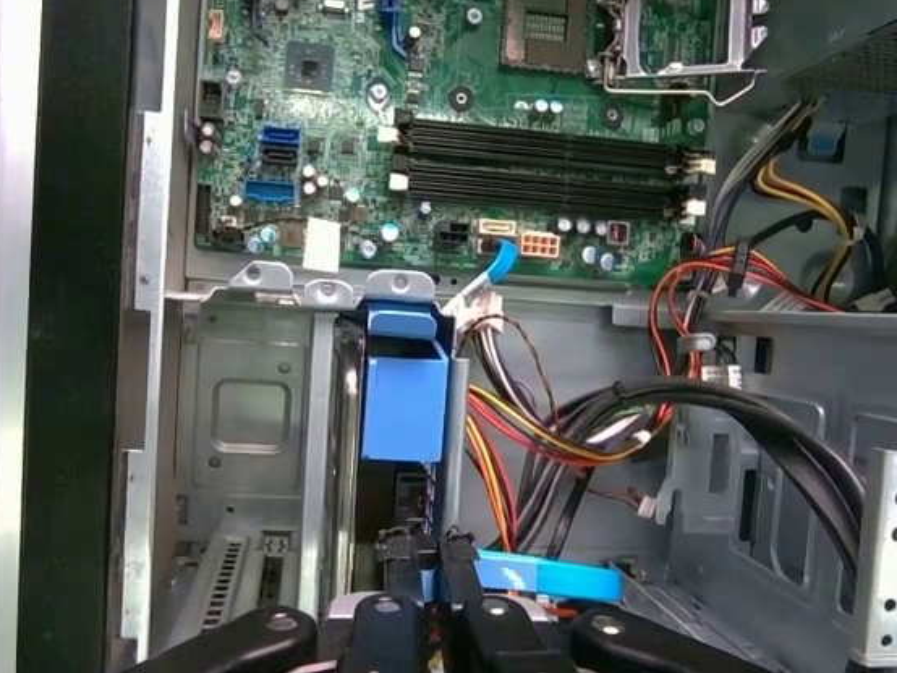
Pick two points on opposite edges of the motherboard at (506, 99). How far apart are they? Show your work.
Actual size ≈ 24.2 cm
Endpoints: (200, 81), (705, 112)
Size in pixels = √((705 - 200)² + (112 - 81)²) = 506 px
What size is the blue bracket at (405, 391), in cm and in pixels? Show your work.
Actual size ≈ 4.0 cm
Endpoints: (403, 461), (409, 304)
Size in pixels = √((409 - 403)² + (461 - 304)²) = 157 px
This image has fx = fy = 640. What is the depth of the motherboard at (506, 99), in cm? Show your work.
Distance from the camera = focal length × actual size / size in pixels = 640 × 24.2 / 506 = 30.6 cm
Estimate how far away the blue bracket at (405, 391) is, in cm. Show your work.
Distance from the camera = focal length × actual size / size in pixels = 640 × 4.0 / 157 = 16.3 cm
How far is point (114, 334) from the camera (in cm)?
13.9
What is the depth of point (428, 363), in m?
0.162
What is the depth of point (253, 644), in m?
0.101
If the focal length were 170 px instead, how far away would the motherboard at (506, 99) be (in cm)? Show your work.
Distance from the camera = focal length × actual size / size in pixels = 170 × 24.2 / 506 = 8.1 cm
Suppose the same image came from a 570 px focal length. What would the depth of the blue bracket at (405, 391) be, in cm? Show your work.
Distance from the camera = focal length × actual size / size in pixels = 570 × 4.0 / 157 = 14.5 cm
